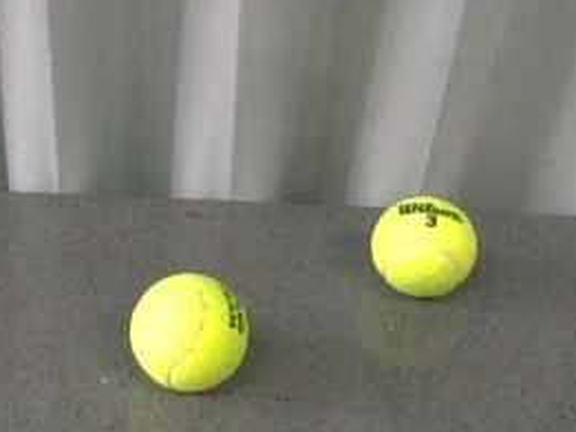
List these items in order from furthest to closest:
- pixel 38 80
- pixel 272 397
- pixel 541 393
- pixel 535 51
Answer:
pixel 535 51 → pixel 38 80 → pixel 541 393 → pixel 272 397

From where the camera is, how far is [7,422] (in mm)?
462

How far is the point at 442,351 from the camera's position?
1.890ft

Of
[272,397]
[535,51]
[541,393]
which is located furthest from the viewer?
[535,51]

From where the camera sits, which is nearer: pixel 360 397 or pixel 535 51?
pixel 360 397

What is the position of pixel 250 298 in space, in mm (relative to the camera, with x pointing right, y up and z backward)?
(-27, -56, -599)

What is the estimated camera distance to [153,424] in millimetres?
477

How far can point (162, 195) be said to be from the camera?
2.372 ft

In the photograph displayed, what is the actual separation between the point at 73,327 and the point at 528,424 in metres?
0.276

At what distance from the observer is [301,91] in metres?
0.687

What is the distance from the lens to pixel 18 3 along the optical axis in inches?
23.93

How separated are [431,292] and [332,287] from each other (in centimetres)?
6.7

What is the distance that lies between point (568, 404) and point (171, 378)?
240 mm

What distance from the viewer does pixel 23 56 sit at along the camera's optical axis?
631 mm

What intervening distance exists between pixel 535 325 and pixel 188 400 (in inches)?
9.92

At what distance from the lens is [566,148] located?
28.94 inches

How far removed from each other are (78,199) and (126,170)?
50 millimetres

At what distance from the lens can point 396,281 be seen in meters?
0.608

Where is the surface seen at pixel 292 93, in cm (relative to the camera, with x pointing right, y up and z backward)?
(0.2, 9.3, -68.5)

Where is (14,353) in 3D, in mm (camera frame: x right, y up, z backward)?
(-165, -83, -512)

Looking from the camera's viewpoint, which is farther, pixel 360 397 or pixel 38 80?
pixel 38 80

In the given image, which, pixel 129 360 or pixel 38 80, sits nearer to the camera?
pixel 129 360

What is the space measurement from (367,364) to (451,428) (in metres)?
0.067
